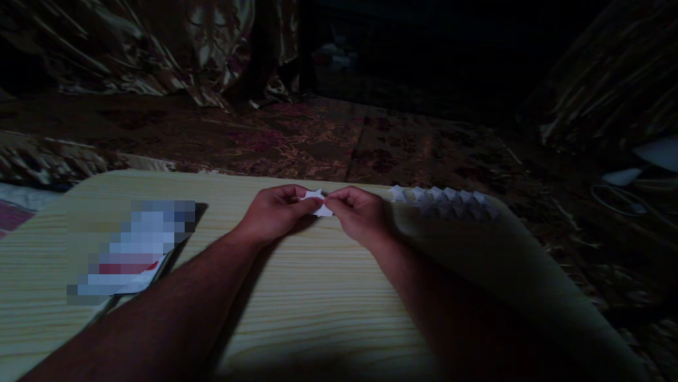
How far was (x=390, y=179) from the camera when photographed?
745 mm

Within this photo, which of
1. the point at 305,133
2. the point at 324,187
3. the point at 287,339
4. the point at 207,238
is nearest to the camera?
the point at 287,339

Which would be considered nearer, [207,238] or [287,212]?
[287,212]

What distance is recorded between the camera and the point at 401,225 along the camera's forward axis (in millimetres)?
354

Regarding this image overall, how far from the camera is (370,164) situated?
0.811 m

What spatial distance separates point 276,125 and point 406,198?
2.564 ft

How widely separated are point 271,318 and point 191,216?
0.753 feet

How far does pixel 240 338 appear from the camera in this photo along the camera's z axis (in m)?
0.209

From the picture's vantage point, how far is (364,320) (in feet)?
0.771

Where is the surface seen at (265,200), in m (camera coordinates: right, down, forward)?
(-0.095, 0.017, 0.267)

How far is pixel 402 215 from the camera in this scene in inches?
14.72

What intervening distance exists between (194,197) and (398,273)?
1.109 feet

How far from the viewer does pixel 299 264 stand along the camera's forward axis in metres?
0.278

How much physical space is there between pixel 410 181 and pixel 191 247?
2.207ft

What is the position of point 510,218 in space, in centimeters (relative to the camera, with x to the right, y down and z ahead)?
(34.9, 7.6, 41.2)

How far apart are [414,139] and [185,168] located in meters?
0.950

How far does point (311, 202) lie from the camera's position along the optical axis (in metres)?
0.284

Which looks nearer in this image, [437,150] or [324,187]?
[324,187]

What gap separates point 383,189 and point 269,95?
1.039 meters

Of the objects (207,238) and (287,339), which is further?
(207,238)

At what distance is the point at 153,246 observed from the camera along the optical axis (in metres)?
0.285

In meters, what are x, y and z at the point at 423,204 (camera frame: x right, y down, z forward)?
(0.166, 0.035, 0.402)

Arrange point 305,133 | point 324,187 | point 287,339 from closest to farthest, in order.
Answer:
point 287,339, point 324,187, point 305,133
